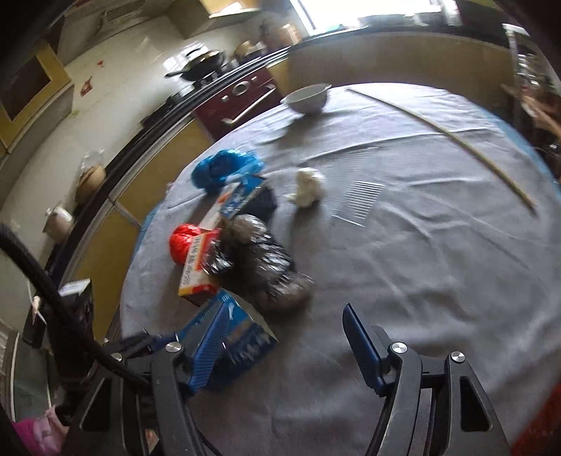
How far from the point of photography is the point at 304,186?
9.82 inches

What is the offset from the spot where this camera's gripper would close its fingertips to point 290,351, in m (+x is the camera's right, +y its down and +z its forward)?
(0.005, 0.057, 0.049)

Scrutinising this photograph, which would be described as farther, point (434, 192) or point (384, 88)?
point (384, 88)

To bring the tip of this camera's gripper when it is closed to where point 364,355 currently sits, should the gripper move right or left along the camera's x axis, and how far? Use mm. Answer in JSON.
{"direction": "right", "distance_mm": 32}

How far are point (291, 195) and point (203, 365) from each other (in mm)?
217

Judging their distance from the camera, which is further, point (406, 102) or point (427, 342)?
point (406, 102)

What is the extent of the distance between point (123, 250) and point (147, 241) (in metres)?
0.210

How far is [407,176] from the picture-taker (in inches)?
9.03

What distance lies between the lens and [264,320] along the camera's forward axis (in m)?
0.192

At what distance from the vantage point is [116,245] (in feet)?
1.693

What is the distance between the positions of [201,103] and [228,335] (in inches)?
32.89

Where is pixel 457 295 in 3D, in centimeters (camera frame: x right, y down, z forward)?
(14.9, 4.1, 13.8)

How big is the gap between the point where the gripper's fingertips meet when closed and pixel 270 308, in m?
0.054

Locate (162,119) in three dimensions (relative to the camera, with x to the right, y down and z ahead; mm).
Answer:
(-471, -496, 627)

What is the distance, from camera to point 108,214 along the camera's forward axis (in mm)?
480

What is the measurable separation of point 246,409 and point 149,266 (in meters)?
0.333

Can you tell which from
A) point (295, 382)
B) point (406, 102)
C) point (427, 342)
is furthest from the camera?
point (406, 102)

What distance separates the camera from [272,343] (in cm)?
18.6

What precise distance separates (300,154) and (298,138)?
0.067 meters

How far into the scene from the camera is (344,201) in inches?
9.84

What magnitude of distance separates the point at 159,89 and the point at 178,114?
2.366ft

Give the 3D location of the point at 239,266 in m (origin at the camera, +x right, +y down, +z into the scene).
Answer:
(-0.043, 0.018, 0.205)

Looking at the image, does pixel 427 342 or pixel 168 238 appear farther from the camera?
pixel 168 238

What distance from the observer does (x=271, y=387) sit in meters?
0.165

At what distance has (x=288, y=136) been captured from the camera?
1.368 feet

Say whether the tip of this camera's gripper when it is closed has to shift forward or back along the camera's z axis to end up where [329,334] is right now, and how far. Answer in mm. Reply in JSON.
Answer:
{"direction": "forward", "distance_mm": 45}

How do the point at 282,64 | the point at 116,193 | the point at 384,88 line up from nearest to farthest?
1. the point at 384,88
2. the point at 116,193
3. the point at 282,64
